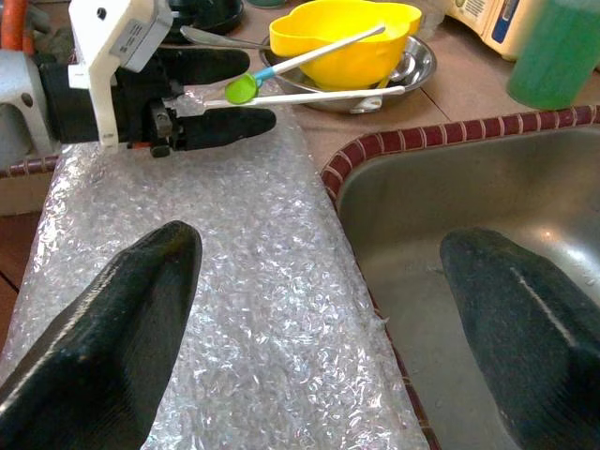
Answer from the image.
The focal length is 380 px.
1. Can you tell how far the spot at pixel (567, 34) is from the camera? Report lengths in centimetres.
Approximately 29.8 centimetres.
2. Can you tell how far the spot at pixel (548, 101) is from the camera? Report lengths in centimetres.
Approximately 33.6 centimetres.
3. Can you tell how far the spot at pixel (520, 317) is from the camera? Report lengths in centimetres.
Approximately 6.8 centimetres.
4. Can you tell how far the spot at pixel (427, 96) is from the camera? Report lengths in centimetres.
Approximately 35.4 centimetres.
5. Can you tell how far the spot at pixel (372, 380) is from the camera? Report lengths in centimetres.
Approximately 15.5 centimetres.
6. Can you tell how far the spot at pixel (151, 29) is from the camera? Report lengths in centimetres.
Approximately 19.2 centimetres.
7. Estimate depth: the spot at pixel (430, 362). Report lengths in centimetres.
Approximately 34.5 centimetres.
